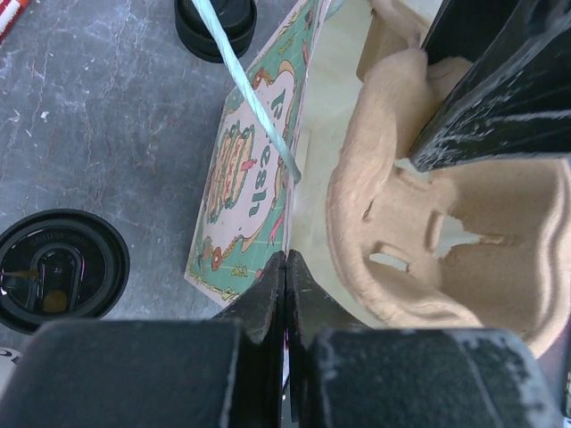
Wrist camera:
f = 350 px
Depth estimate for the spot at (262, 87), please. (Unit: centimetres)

26.7 centimetres.

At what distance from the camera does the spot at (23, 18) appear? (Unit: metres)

0.346 metres.

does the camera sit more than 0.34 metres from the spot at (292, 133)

No.

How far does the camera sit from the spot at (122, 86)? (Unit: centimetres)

37.2 centimetres.

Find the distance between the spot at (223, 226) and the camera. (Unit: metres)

0.270 metres.

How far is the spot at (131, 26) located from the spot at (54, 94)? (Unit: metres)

0.110 metres.

